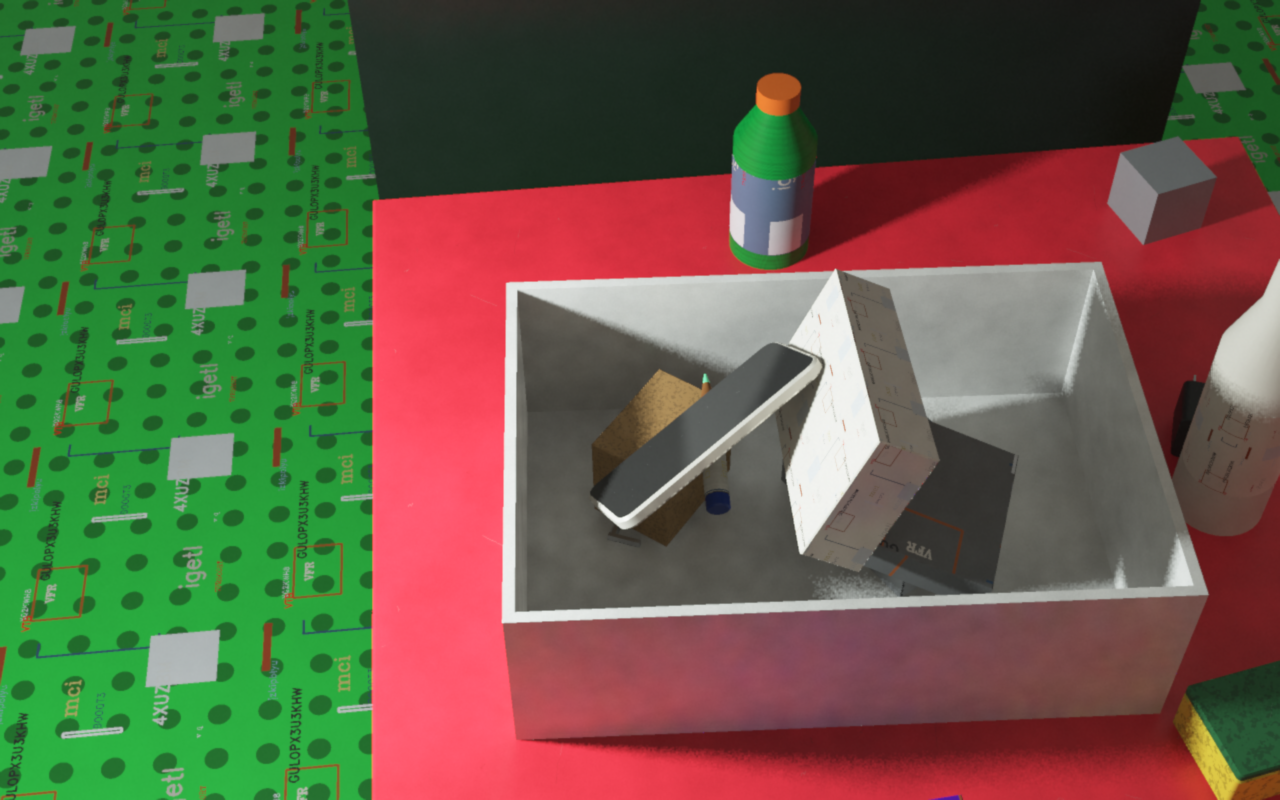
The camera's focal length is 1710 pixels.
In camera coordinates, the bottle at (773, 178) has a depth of 120 cm.
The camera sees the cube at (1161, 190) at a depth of 125 cm.
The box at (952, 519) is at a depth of 98 cm.
